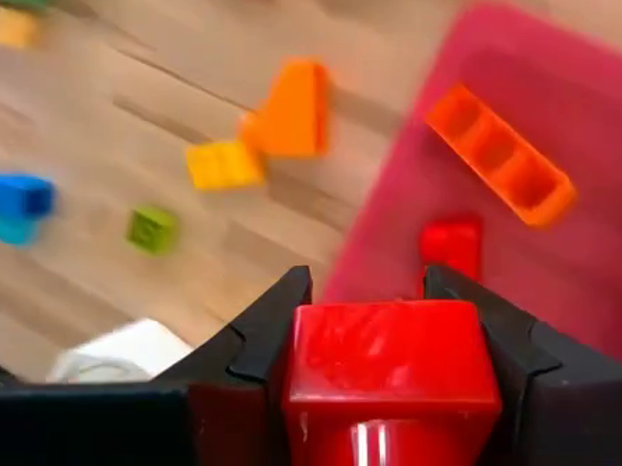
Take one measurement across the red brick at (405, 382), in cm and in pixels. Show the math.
Actual size ≈ 3.2 cm
Opposite edges: (287, 382), (496, 382)
Size in the image = 496 - 287 = 209 px
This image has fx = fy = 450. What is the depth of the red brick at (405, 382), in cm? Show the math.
Depth = focal length * actual size / size in the image = 450 * 3.2 / 209 = 6.9 cm
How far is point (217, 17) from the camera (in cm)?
34.1
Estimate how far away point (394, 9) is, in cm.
30.6
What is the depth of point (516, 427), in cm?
6.4
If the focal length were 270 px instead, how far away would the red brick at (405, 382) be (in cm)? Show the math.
Depth = focal length * actual size / size in the image = 270 * 3.2 / 209 = 4.1 cm
